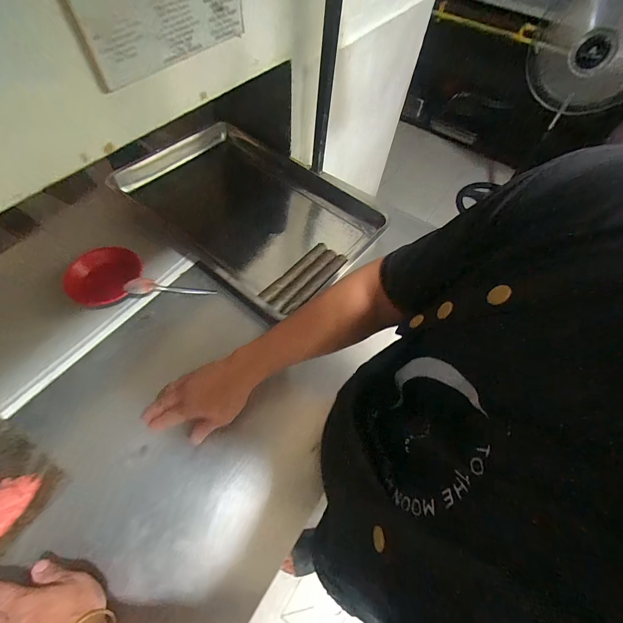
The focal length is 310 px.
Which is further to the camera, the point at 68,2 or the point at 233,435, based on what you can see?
the point at 233,435

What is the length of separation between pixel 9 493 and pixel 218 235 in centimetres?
72.5

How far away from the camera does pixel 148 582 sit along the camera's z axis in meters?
0.415

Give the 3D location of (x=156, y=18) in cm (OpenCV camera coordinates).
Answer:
(-20.5, -38.8, 41.2)

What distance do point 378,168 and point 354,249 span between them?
41.23 inches

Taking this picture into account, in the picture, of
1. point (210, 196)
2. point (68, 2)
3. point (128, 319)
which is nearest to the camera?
point (68, 2)

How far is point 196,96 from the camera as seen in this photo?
1.707 feet

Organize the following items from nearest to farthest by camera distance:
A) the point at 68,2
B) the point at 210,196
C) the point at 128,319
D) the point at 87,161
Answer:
the point at 68,2 < the point at 87,161 < the point at 128,319 < the point at 210,196

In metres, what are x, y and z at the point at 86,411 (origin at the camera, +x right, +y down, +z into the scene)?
(-0.374, 0.167, 0.516)

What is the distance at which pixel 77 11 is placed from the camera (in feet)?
1.141

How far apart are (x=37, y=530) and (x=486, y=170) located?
2615 millimetres

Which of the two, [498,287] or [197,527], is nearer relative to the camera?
[498,287]

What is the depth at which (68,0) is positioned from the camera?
33.8 centimetres

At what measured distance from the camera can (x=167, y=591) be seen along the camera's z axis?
41.3 centimetres

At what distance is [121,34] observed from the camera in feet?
1.272

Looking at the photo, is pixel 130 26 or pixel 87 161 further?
pixel 87 161

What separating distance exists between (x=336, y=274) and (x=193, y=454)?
1.395 ft

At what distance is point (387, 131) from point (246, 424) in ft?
4.412

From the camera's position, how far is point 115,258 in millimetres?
622

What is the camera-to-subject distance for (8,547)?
0.425m

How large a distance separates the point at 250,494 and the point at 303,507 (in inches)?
3.30

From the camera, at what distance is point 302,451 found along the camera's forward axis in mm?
516

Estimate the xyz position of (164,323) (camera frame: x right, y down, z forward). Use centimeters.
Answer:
(-28.5, 2.3, 60.2)
